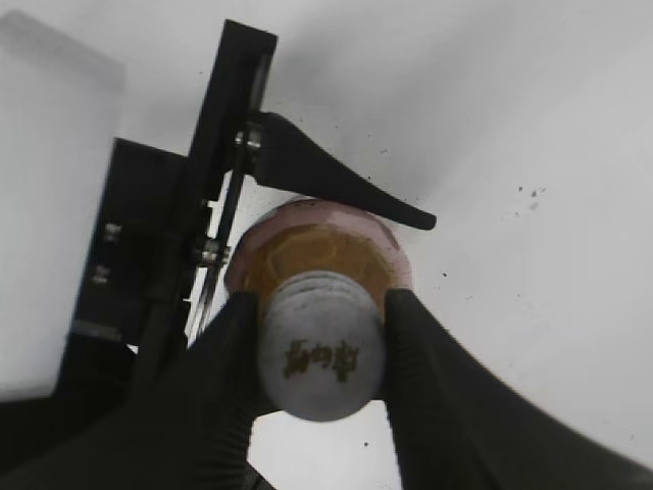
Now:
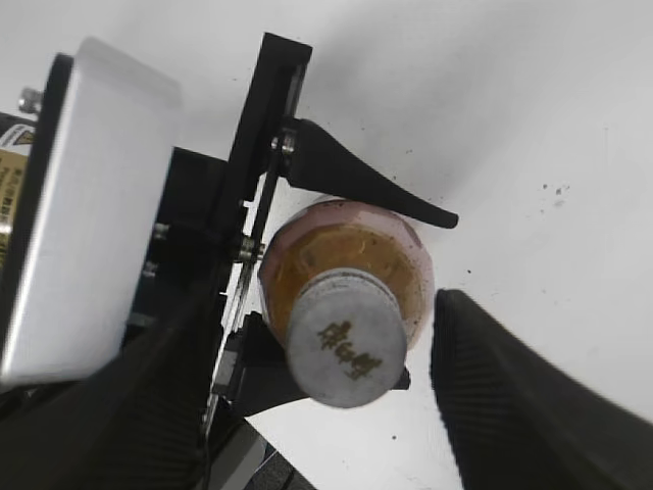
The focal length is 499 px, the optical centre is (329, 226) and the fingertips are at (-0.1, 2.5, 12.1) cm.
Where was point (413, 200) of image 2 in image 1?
[390, 201]
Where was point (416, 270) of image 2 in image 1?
[395, 273]
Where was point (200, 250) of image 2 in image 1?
[157, 254]
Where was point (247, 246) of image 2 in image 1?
[211, 249]
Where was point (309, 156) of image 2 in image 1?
[278, 153]
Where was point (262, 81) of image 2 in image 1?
[224, 71]
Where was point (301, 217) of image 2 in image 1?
[270, 218]
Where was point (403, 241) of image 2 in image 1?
[380, 243]
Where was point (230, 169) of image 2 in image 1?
[190, 166]
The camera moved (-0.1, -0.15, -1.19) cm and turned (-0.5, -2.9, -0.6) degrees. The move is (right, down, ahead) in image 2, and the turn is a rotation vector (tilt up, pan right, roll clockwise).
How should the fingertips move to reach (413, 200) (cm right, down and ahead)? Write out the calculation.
In image 1: (390, 201)
Lens distortion: small
Corrected for the turn = (390, 201) rotated by (0.5, 2.9, 0.6) degrees = (416, 197)
Parallax in x = 416 - 413 = 3 px, too small to triangulate
Estimated depth ~ 19.1 cm
Right of the camera = (x - centre x) * depth / focal length = (413 - 329) * 19.1 / 499 = 3.2 cm
Down from the camera = (y - centre y) * depth / focal length = (200 - 226) * 19.1 / 499 = -1.0 cm
Offset = (right, down, depth) - fingertips = (3.2, -1.0, 19.1) - (-0.1, 2.5, 12.1) = (3.3, -3.5, 7.0) cm
Between the fingers? no
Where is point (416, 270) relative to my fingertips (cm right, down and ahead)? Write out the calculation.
In image 1: (395, 273)
Lens distortion: small
Corrected for the turn = (395, 273) rotated by (0.5, 2.9, 0.6) degrees = (420, 270)
Parallax in x = 420 - 416 = 4 px, too small to triangulate
Estimated depth ~ 17.0 cm
Right of the camera = (x - centre x) * depth / focal length = (416 - 329) * 17.0 / 499 = 3.0 cm
Down from the camera = (y - centre y) * depth / focal length = (270 - 226) * 17.0 / 499 = 1.5 cm
Offset = (right, down, depth) - fingertips = (3.0, 1.5, 17.0) - (-0.1, 2.5, 12.1) = (3.1, -1.0, 4.9) cm
Between the fingers? no
